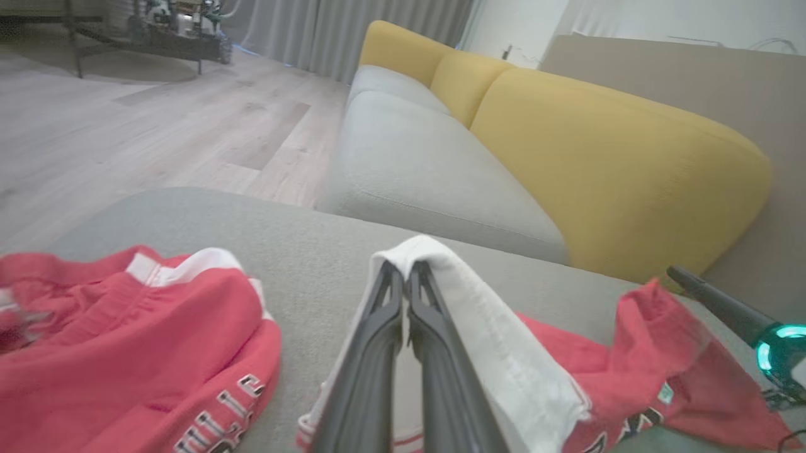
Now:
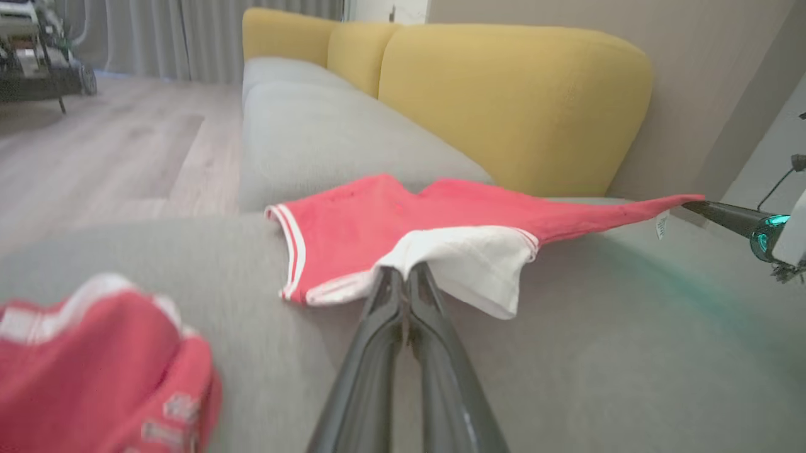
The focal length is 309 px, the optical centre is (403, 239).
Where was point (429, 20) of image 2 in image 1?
[542, 67]
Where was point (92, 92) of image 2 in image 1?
[226, 61]
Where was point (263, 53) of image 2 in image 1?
[377, 62]
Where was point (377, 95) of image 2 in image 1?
[470, 126]
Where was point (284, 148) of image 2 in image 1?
[375, 160]
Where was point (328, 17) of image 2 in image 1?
[444, 42]
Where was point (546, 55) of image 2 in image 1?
[658, 135]
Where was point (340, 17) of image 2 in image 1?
[455, 45]
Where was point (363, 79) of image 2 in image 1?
[461, 108]
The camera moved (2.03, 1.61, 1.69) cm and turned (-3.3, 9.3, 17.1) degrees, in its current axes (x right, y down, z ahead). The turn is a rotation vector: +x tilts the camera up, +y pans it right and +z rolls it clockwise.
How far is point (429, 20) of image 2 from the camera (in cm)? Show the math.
In image 1: (542, 67)
Lens distortion: small
Without the rotation = (542, 67) rotated by (3.3, -9.3, -17.1) degrees = (432, 25)
Disparity in y = 25 - 20 = 5 px, too small to triangulate
Depth ≈ 160.4 cm
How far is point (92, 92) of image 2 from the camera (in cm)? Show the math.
In image 1: (226, 61)
Lens distortion: too large to triangulate
Depth ≈ 199.9 cm
